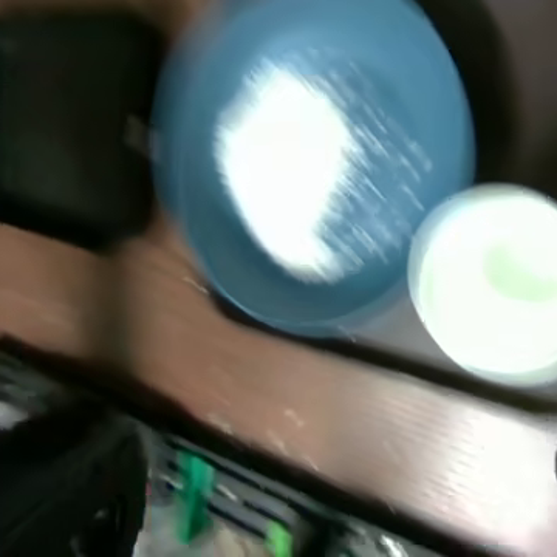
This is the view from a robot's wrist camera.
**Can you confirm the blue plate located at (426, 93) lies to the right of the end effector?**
yes

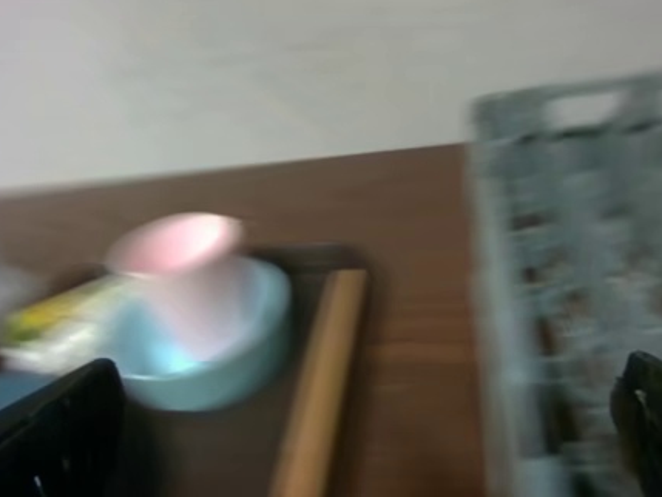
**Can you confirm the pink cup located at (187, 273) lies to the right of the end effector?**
no

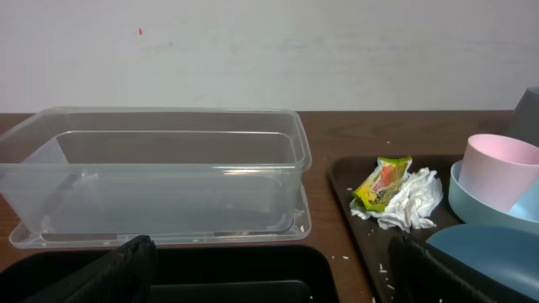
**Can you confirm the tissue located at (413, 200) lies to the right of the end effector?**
yes

